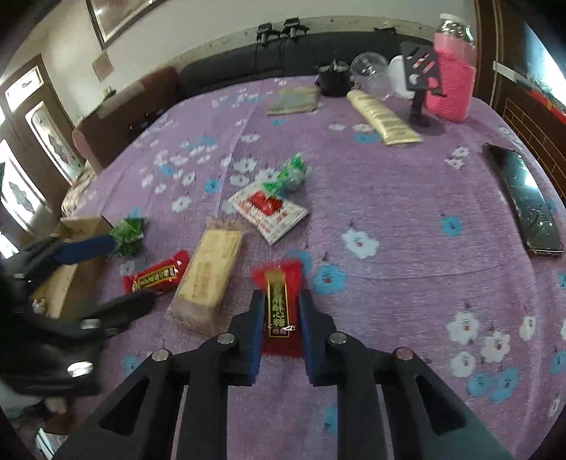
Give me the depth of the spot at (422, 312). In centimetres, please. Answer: The camera is 11.3 centimetres from the spot at (422, 312).
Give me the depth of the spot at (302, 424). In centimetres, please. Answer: The camera is 9.2 centimetres from the spot at (302, 424).
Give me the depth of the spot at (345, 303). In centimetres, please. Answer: The camera is 13.1 centimetres from the spot at (345, 303).
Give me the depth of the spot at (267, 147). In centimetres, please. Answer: The camera is 24.8 centimetres from the spot at (267, 147).
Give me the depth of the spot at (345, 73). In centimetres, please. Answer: The camera is 28.6 centimetres from the spot at (345, 73).
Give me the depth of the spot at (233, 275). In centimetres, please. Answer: The camera is 15.8 centimetres from the spot at (233, 275).
